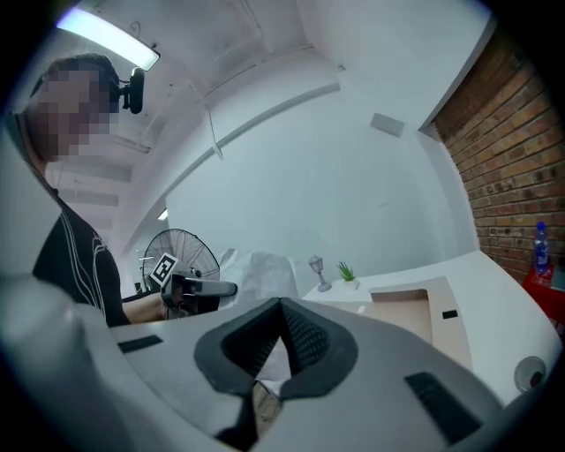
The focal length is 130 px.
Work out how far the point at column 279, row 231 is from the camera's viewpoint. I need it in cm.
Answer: 90.2
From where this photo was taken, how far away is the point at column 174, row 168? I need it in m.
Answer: 1.264
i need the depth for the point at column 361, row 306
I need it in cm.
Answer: 36.5
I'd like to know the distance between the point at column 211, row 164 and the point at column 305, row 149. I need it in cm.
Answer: 88.8
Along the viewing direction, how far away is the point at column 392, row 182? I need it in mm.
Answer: 680
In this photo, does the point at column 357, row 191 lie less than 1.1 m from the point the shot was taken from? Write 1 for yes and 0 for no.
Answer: 1
